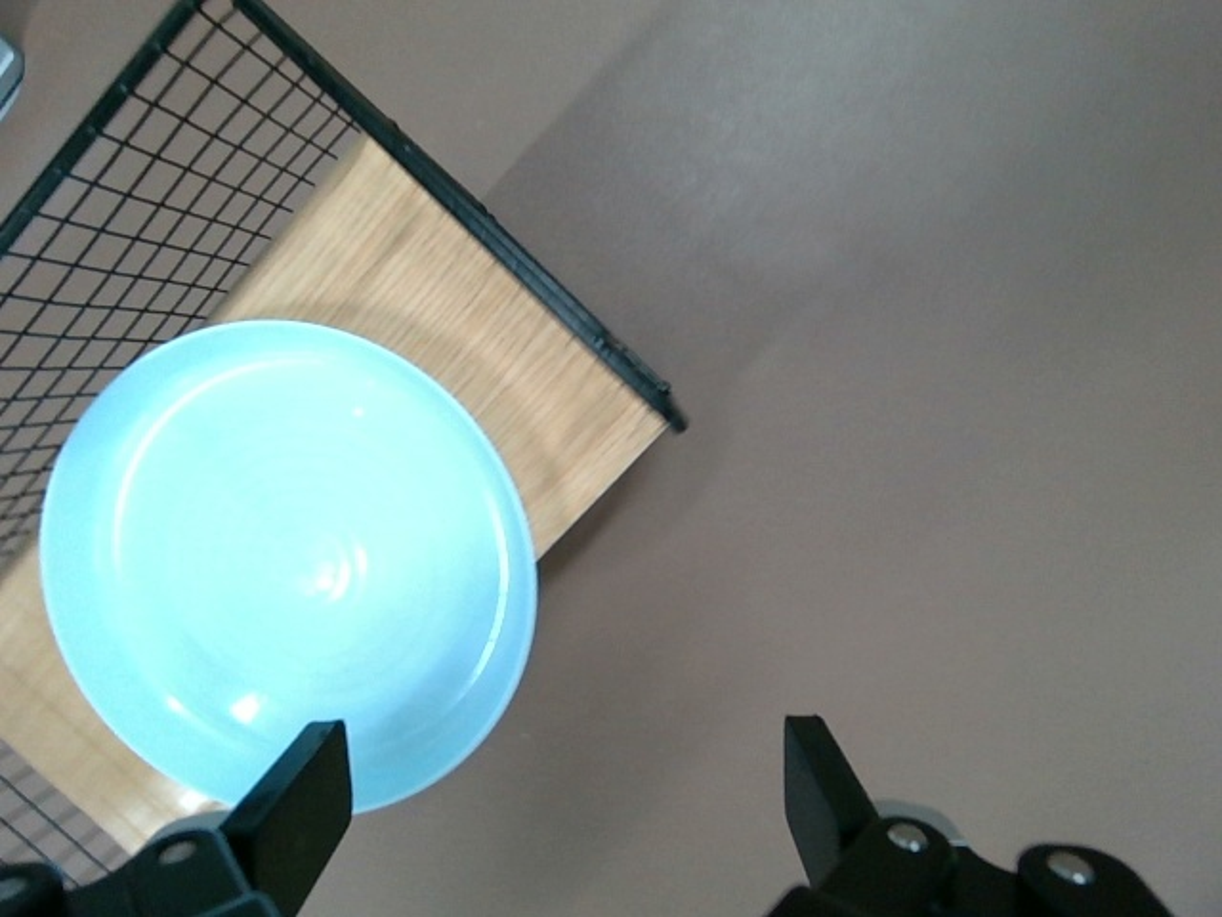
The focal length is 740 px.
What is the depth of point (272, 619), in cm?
28.1
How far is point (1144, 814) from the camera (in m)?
0.44
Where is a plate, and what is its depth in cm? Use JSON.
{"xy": [287, 535], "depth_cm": 27.6}
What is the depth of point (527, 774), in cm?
45.9
